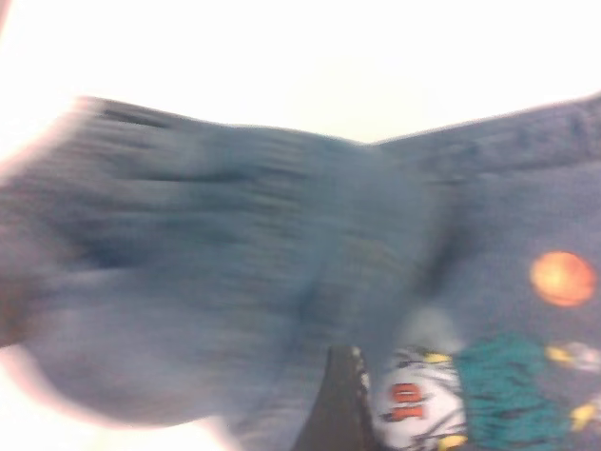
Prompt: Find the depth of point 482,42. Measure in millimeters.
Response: about 372 millimeters

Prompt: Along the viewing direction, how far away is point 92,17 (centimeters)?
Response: about 67.5 centimeters

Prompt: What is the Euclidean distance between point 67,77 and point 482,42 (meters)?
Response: about 0.508 meters

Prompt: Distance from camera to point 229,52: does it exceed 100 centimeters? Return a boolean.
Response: false

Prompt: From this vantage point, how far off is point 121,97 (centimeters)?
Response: about 61.2 centimeters

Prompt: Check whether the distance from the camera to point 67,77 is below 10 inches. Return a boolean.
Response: false

